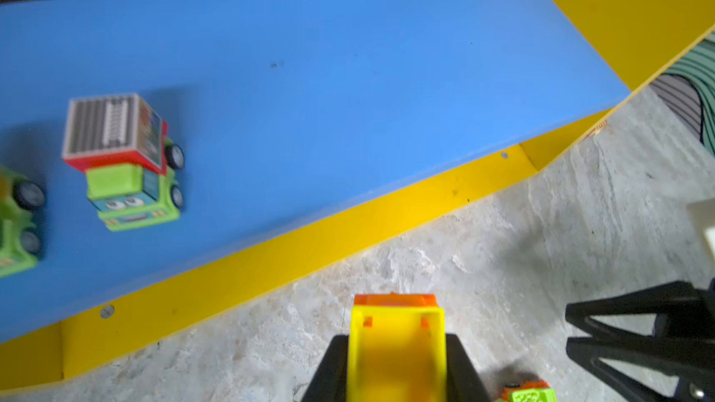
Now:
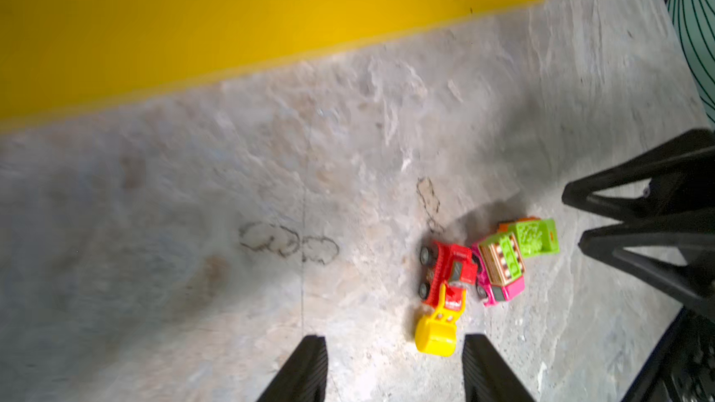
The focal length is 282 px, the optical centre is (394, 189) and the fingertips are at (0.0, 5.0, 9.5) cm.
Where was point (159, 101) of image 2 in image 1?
[258, 300]
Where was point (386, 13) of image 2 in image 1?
[401, 217]
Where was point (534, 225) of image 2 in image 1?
[533, 395]
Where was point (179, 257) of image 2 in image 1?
out of view
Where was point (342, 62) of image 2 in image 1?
[370, 255]
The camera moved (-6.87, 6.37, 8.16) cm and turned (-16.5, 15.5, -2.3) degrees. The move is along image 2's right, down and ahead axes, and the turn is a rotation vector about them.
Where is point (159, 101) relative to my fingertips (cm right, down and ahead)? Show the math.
Match in image 1: (258, 300)
Lens distortion: small, but non-square pixels can throw off triangulation
Depth ≈ 15.4 cm
Right of the camera ≈ -12.9 cm
Down from the camera ≈ -4.5 cm
Offset = (right, down, depth) − fingertips = (-12.9, -4.5, 15.4) − (0.0, 5.0, 9.5) = (-12.9, -9.5, 5.9) cm
Between the fingers? no
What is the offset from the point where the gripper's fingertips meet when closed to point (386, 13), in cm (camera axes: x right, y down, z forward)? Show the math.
Match in image 1: (401, 217)
Lens distortion: small, but non-square pixels can throw off triangulation
Depth ≈ 21.1 cm
Right of the camera ≈ -0.6 cm
Down from the camera ≈ -12.4 cm
Offset = (right, down, depth) − fingertips = (-0.6, -12.4, 21.1) − (0.0, 5.0, 9.5) = (-0.6, -17.4, 11.6) cm
Between the fingers? no
